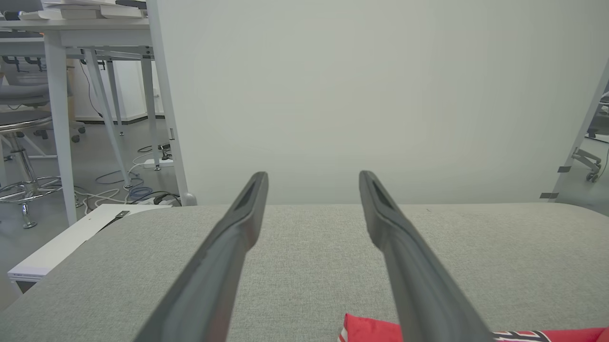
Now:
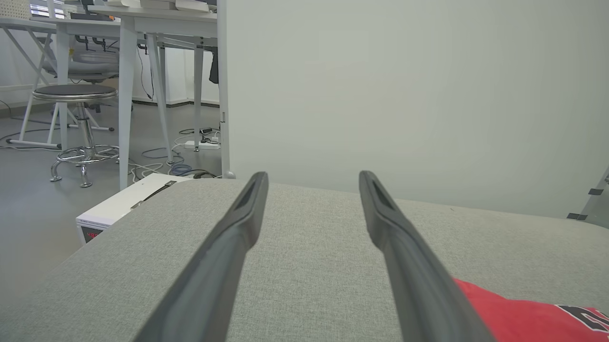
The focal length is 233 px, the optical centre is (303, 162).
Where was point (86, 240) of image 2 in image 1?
[24, 292]
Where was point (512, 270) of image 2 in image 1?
[500, 278]
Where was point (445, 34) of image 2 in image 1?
[400, 24]
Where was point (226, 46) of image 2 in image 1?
[163, 54]
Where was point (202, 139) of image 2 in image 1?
[164, 156]
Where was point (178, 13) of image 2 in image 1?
[107, 22]
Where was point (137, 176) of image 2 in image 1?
[89, 208]
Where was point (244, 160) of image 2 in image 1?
[203, 179]
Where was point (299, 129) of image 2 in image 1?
[258, 139]
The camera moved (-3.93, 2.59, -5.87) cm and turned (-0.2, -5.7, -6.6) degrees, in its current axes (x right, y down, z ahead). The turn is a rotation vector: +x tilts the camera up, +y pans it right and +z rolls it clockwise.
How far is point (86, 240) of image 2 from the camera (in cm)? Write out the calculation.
Match in image 1: (24, 292)
Lens distortion: too large to triangulate
Depth by eye ≈ 68.5 cm
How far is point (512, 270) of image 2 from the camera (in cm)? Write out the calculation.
Match in image 1: (500, 278)
Lens distortion: too large to triangulate
Depth by eye ≈ 33.2 cm
